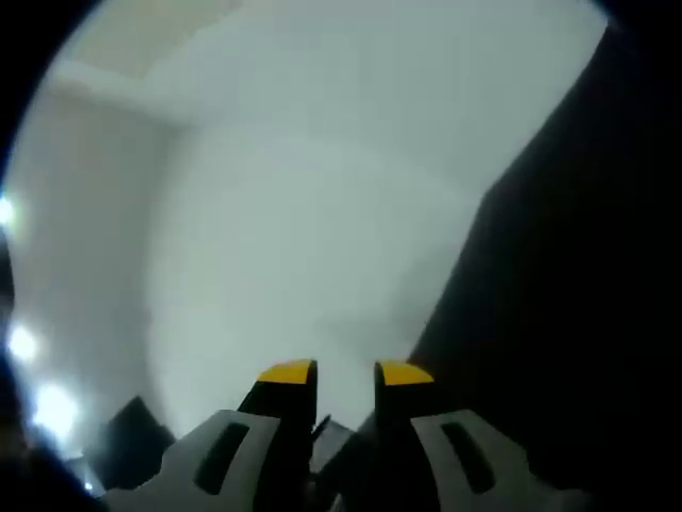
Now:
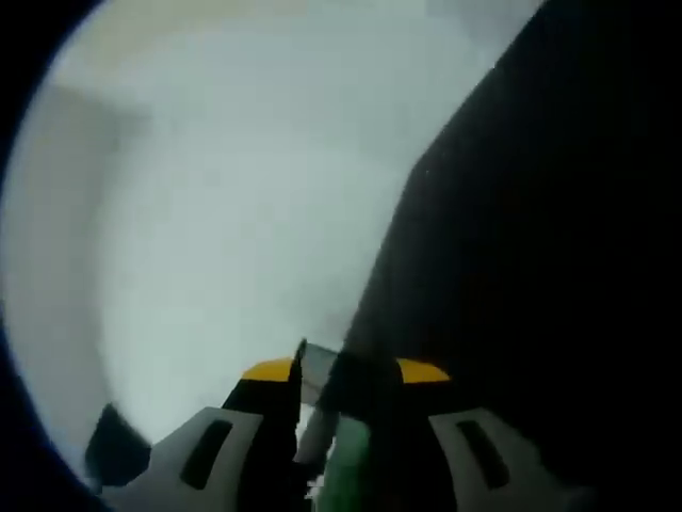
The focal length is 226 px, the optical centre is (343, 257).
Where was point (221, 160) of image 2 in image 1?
[272, 174]
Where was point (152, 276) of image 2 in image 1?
[200, 286]
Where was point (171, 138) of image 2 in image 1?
[221, 148]
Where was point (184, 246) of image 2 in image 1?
[233, 262]
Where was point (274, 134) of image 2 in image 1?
[328, 147]
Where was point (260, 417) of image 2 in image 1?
on the gripper
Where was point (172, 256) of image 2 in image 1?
[220, 269]
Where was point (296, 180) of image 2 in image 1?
[353, 200]
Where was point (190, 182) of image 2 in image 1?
[240, 196]
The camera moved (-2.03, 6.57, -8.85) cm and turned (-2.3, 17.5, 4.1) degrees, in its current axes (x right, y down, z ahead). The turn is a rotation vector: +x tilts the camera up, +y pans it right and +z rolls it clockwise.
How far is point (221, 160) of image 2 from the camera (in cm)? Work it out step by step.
Same point in image 1: (272, 174)
Lens distortion: too large to triangulate
Depth by eye ≈ 66.9 cm
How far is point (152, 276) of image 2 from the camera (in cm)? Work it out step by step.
Same point in image 1: (200, 286)
Lens distortion: too large to triangulate
Depth by eye ≈ 69.5 cm
